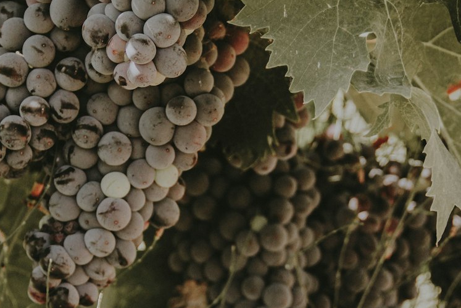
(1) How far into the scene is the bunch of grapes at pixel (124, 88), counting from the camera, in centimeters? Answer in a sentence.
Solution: In camera coordinates, the bunch of grapes at pixel (124, 88) has a depth of 45.8 cm.
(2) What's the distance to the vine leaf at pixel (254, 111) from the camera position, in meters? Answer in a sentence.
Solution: The vine leaf at pixel (254, 111) lies at roughly 0.535 m from the camera.
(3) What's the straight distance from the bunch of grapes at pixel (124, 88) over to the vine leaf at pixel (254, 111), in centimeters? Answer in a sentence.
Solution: The distance of the bunch of grapes at pixel (124, 88) from the vine leaf at pixel (254, 111) is about 9.9 cm.
